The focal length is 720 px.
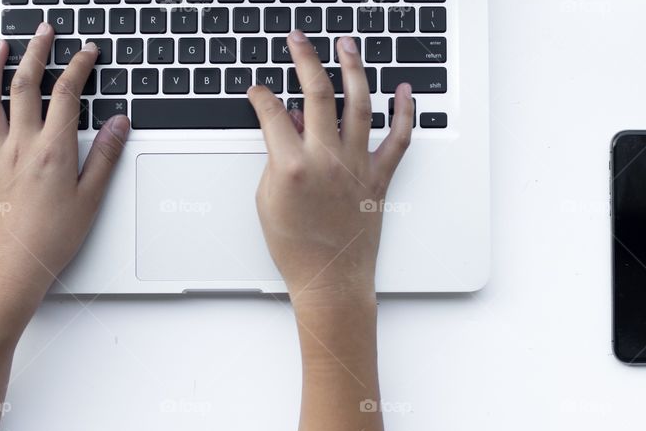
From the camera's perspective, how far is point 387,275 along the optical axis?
0.59 metres

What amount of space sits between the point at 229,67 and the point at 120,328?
240mm

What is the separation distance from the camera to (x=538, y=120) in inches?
24.5

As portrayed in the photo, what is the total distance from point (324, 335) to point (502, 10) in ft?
1.07

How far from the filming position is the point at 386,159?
1.89 ft

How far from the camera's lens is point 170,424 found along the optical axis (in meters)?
0.61

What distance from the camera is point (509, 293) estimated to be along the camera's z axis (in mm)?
613

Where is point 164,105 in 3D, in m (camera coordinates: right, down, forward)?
(-0.13, -0.09, 0.59)

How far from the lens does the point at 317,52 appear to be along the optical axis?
0.59m

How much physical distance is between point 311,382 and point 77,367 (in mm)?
207

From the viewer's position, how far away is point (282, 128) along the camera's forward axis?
574mm

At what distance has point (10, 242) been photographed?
1.97 feet

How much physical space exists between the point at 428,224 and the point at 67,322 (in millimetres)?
319

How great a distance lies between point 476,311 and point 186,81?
0.31 m

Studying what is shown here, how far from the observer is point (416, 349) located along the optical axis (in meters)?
0.61

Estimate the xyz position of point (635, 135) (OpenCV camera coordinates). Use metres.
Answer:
(0.27, -0.07, 0.61)

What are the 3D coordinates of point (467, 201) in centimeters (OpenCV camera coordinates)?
(12, -1, 58)

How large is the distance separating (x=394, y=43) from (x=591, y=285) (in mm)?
267
